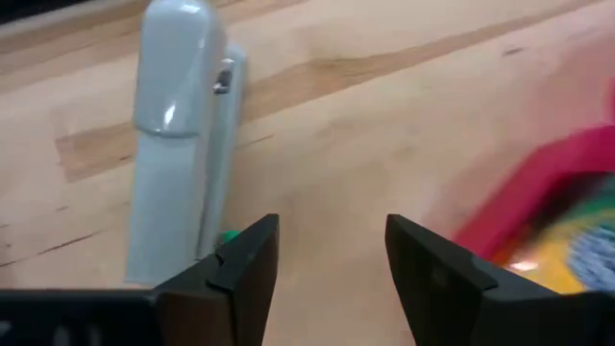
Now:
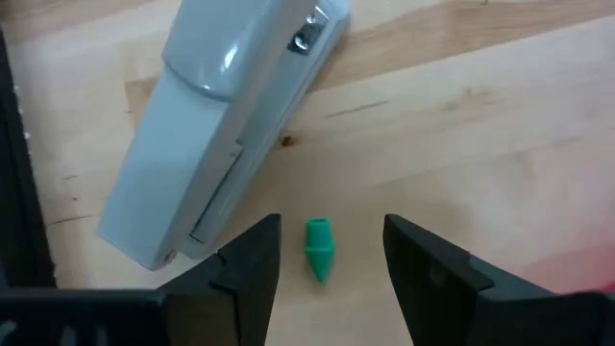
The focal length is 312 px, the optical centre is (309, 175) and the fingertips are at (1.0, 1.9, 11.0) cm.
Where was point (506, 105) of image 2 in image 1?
[360, 129]
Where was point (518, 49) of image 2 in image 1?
[361, 90]
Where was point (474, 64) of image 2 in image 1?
[334, 102]
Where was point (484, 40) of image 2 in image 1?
[338, 85]
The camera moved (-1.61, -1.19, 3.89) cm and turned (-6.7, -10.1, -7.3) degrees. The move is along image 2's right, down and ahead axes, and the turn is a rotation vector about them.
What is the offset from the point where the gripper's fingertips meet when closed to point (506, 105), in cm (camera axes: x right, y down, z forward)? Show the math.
In image 1: (360, 129)
Lens distortion: small
With the camera's turn undone = (360, 129) rotated by (6.7, 10.1, 7.3) degrees = (429, 99)
Parallax in x = 429 − 506 = -77 px
Pixels from centre = 429 − 309 = 120 px
Depth = (focal length × move right − pixels from centre × move ahead) ÷ parallax = (312 × (-1.61) − 120 × 3.89) ÷ (-77) = (-502.32 − 466.8) ÷ (-77) = -969.12 ÷ (-77) = 12.6 cm
Right of the camera ≈ 8.1 cm
Down from the camera ≈ -2.9 cm
From the fingertips = (right, down, depth) − fingertips = (8.1, -2.9, 12.6) − (1.0, 1.9, 11.0) = (7.1, -4.8, 1.6) cm
Between the fingers? no
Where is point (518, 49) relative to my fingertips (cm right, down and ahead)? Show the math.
In image 1: (361, 90)
Lens distortion: small
With the camera's turn undone = (361, 90) rotated by (6.7, 10.1, 7.3) degrees = (437, 56)
Parallax in x = 437 − 518 = -81 px
Pixels from centre = 437 − 309 = 128 px
Depth = (focal length × move right − pixels from centre × move ahead) ÷ parallax = (312 × (-1.61) − 128 × 3.89) ÷ (-81) = (-502.32 − 497.92) ÷ (-81) = -1000.24 ÷ (-81) = 12.3 cm
Right of the camera ≈ 8.4 cm
Down from the camera ≈ -5.0 cm
From the fingertips = (right, down, depth) − fingertips = (8.4, -5.0, 12.3) − (1.0, 1.9, 11.0) = (7.4, -6.9, 1.3) cm
Between the fingers? no
